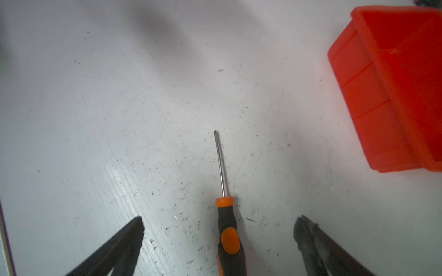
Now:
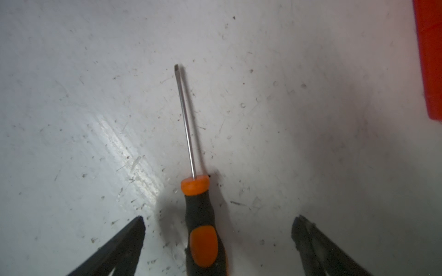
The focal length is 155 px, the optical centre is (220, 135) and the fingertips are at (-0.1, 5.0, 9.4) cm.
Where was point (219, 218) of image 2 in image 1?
[238, 229]
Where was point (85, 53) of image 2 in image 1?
[164, 122]
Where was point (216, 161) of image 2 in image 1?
[236, 189]
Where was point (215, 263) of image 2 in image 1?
[238, 252]
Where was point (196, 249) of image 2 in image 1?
[226, 243]
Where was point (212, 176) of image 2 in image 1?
[234, 198]
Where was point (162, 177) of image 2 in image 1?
[201, 198]
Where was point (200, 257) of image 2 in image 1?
[229, 248]
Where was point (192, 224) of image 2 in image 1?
[223, 226]
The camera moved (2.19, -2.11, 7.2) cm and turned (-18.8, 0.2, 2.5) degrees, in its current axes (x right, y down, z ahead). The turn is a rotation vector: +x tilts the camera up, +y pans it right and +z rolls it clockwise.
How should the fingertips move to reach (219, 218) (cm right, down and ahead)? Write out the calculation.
Match in image 1: (238, 229)
Lens distortion: small
Without the rotation = (238, 229) rotated by (18.8, -0.2, -2.5) degrees = (238, 168)
Disparity in y = 168 - 218 = -50 px
Pixels from centre = 168 - 135 = 33 px
Depth = (focal length × move down - pixels from centre × move ahead) / disparity = (155 × (-2.11) - 33 × 7.2) / (-50) = (-327.05 - 237.6) / (-50) = -564.65 / (-50) = 11.3 cm
Right of the camera ≈ -0.1 cm
Down from the camera ≈ 5.7 cm
From the fingertips = (right, down, depth) - fingertips = (-0.1, 5.7, 11.3) - (-0.1, 5.0, 9.4) = (0.0, 0.7, 1.9) cm
Between the fingers? maybe
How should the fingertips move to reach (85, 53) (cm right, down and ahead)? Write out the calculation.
Match in image 1: (164, 122)
Lens distortion: small
Without the rotation = (164, 122) rotated by (18.8, -0.2, -2.5) degrees = (157, 70)
Disparity in x = 157 - 85 = 72 px
Pixels from centre = 157 - 220 = -63 px
Depth = (focal length × move right - pixels from centre × move ahead) / disparity = (155 × 2.19 - (-63) × 7.2) / 72 = (339.45 - (-453.6)) / 72 = 793.05 / 72 = 11.0 cm
Right of the camera ≈ -9.6 cm
Down from the camera ≈ -5.5 cm
From the fingertips = (right, down, depth) - fingertips = (-9.6, -5.5, 11.0) - (-0.1, 5.0, 9.4) = (-9.5, -10.5, 1.6) cm
Between the fingers? no
